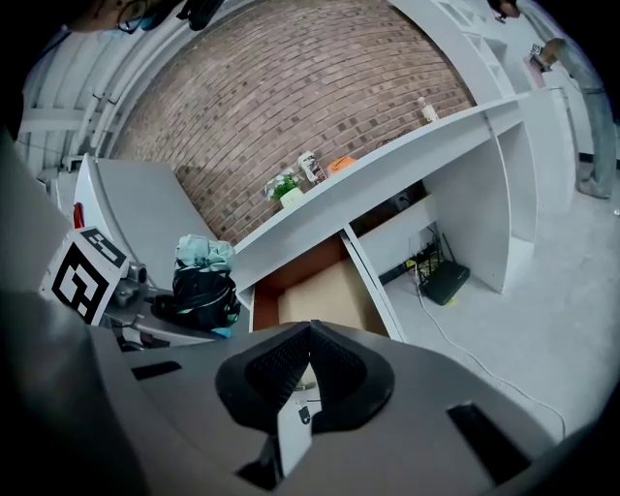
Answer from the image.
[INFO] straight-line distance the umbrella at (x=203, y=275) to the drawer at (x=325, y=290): 30.6 centimetres.
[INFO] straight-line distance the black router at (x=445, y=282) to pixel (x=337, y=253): 65.7 centimetres.
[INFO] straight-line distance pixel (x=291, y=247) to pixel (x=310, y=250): 8.7 centimetres.
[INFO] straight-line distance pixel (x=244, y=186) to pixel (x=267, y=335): 86.4 centimetres.
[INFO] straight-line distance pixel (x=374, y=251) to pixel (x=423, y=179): 45.7 centimetres.
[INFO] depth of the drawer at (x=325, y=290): 37.8 centimetres.
